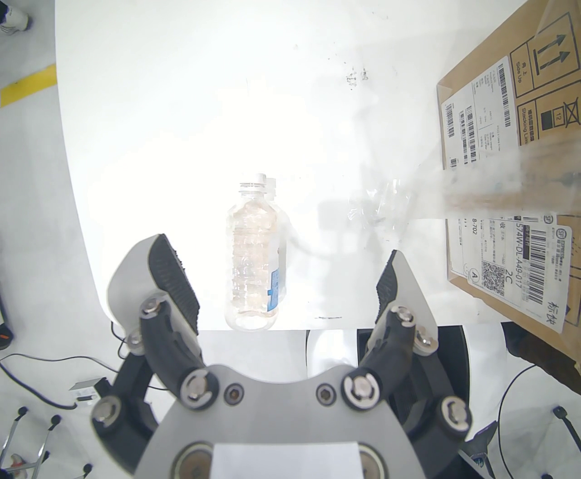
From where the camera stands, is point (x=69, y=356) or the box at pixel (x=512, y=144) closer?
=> The box at pixel (x=512, y=144)
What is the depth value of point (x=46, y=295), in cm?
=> 113.4 cm
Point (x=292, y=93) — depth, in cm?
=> 25.2 cm
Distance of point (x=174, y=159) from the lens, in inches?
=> 11.2 in
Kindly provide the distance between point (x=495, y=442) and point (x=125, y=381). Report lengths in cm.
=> 112.1 cm
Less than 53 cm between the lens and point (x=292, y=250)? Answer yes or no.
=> Yes
